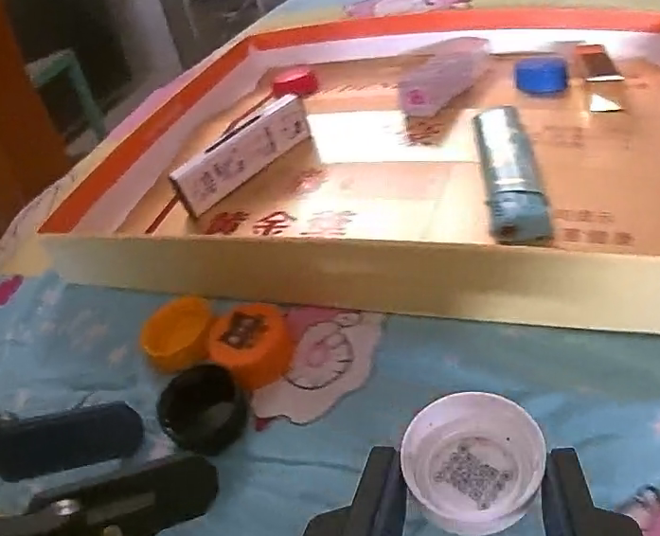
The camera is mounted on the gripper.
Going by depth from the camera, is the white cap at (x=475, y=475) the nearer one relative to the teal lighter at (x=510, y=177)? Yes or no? Yes
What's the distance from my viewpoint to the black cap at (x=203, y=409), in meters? Its depth is about 0.192 meters.
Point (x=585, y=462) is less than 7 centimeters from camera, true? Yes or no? No
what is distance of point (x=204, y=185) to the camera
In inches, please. Point (x=204, y=185) sits about 11.1 inches away.
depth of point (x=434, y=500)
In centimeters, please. Looks like 11.2 centimeters.
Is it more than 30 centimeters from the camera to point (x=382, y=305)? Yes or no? No
